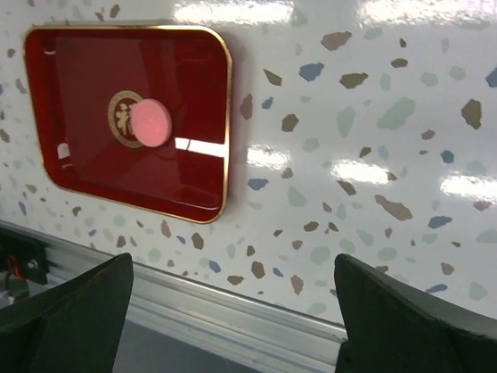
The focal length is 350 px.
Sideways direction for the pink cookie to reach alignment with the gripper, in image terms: right.
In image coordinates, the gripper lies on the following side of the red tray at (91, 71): right.
